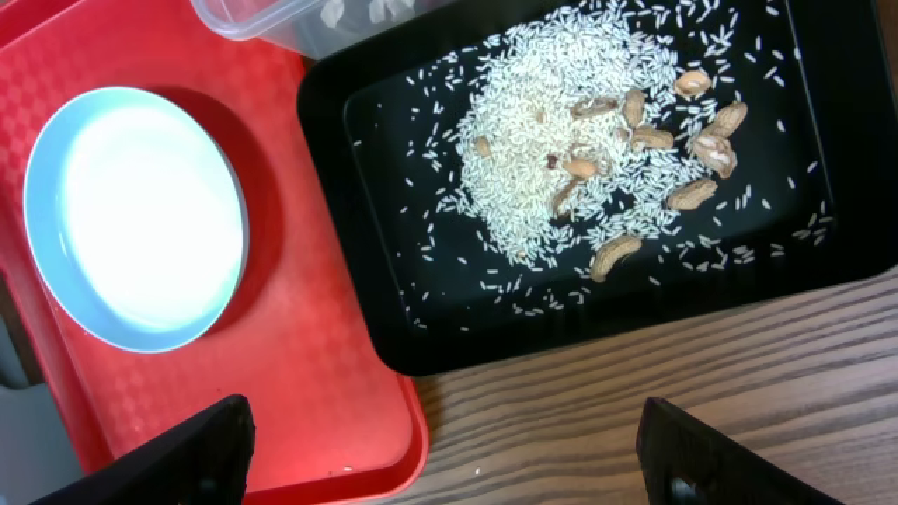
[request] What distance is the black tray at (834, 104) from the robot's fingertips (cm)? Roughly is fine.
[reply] ~25 centimetres
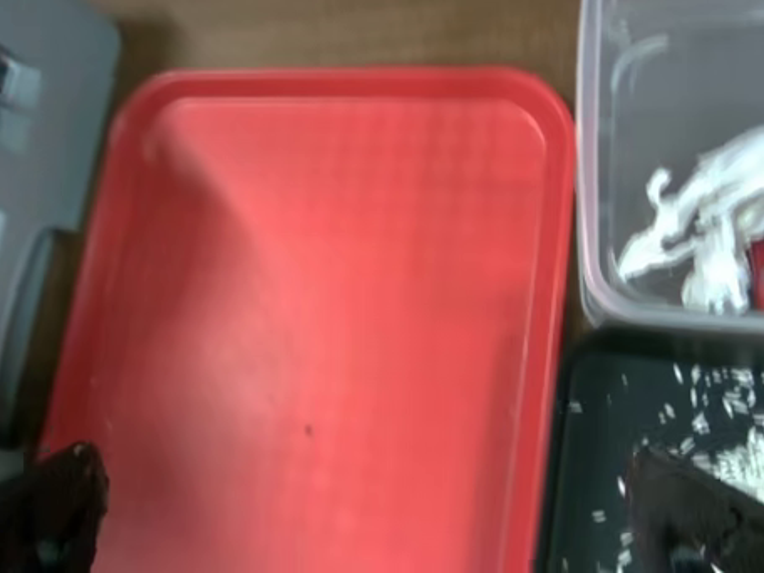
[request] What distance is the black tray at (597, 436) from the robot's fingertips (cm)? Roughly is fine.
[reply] ~21 centimetres
